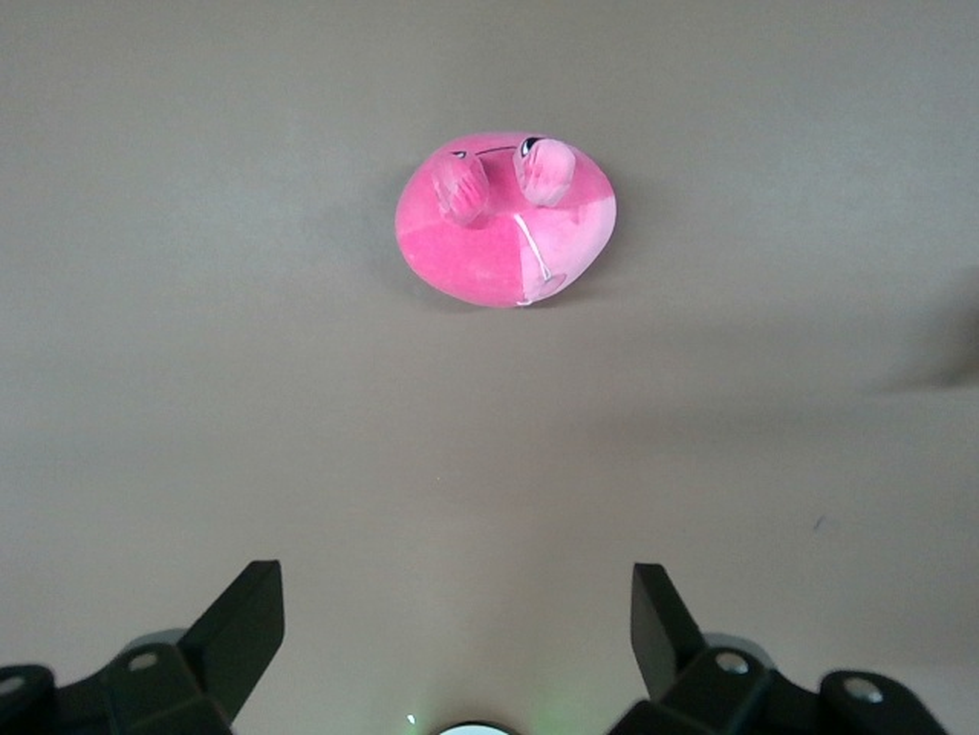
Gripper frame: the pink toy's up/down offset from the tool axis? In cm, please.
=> 15.6 cm up
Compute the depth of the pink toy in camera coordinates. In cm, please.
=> Approximately 45.7 cm
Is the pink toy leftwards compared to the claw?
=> No
